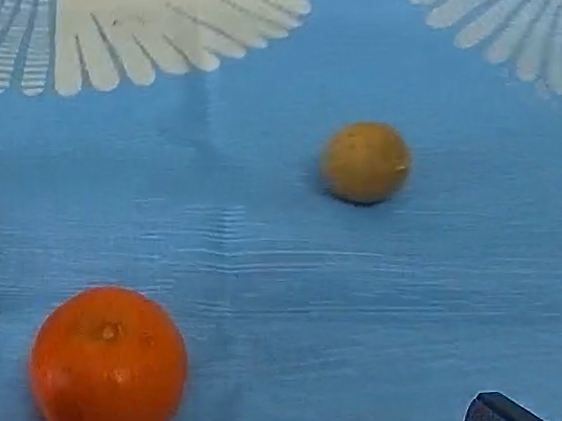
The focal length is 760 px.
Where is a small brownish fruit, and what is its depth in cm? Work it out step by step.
Pixel: (365, 164)
Edge pixels: (319, 163), (411, 163)
Span in the image = 411 - 319 = 92 px
Physical span ≈ 2.9 cm
Depth = focal length · physical span / span in the image = 760 · 2.9 / 92 = 24.0 cm
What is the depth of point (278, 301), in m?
0.20
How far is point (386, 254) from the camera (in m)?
0.22
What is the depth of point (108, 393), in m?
0.16
